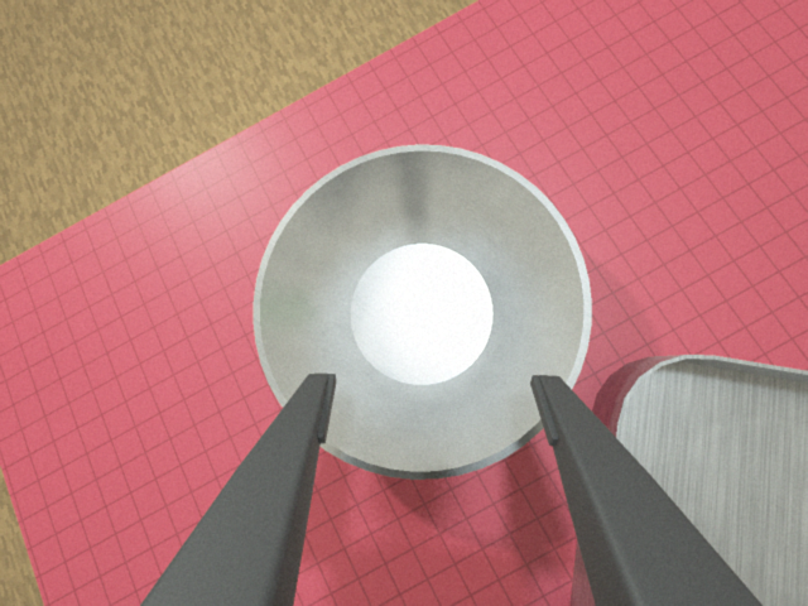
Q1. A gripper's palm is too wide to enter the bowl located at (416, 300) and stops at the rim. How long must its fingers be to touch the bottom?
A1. Around 3.7 cm.

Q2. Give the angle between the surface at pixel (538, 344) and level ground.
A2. Around 48 deg.

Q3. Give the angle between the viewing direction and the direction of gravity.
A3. Around 10 deg.

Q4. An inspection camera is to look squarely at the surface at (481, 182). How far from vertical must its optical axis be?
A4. Around 49 deg.

